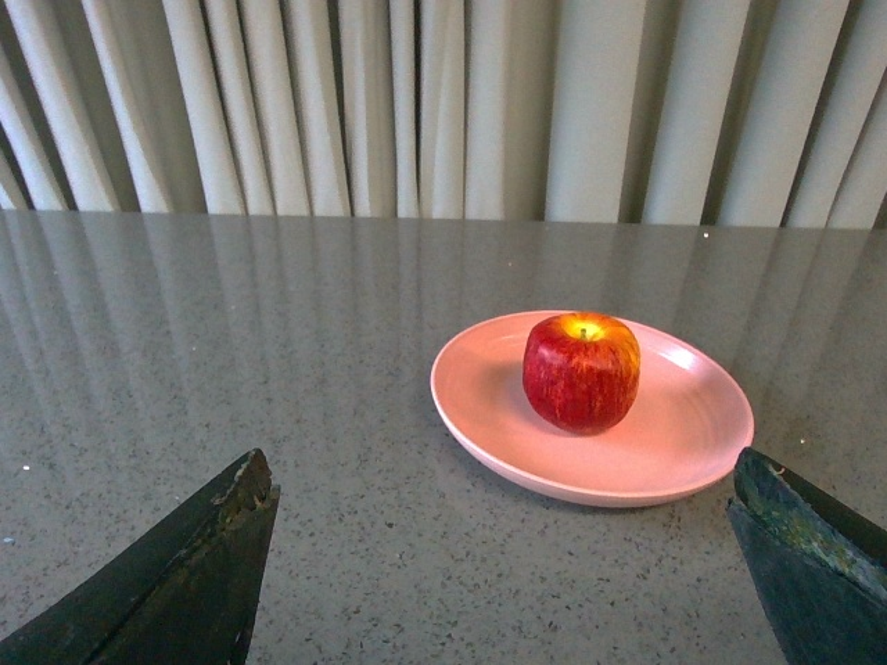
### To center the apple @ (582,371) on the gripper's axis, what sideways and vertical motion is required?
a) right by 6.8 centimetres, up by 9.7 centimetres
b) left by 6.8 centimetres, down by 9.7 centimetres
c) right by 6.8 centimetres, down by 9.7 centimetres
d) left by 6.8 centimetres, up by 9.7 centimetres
c

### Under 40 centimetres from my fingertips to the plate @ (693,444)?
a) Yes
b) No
a

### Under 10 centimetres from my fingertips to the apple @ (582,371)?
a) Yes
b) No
b

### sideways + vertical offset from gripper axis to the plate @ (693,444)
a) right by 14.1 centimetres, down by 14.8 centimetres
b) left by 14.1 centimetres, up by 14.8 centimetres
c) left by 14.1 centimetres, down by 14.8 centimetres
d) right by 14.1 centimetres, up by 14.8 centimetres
a

